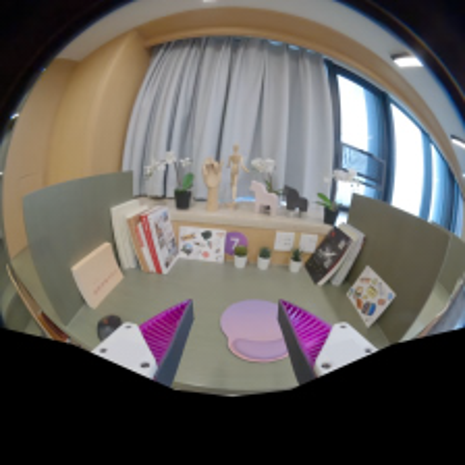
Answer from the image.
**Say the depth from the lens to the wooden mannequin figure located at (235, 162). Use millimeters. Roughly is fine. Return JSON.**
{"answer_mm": 874}

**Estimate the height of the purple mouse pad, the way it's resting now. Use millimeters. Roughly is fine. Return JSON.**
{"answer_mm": 20}

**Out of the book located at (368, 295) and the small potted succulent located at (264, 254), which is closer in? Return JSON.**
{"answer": "book"}

